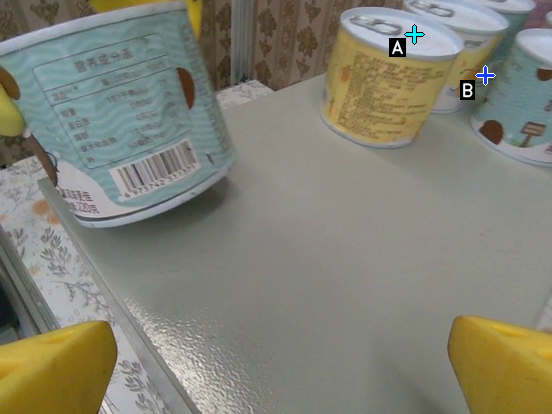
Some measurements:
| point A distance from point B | 0.139 m |
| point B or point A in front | point A |
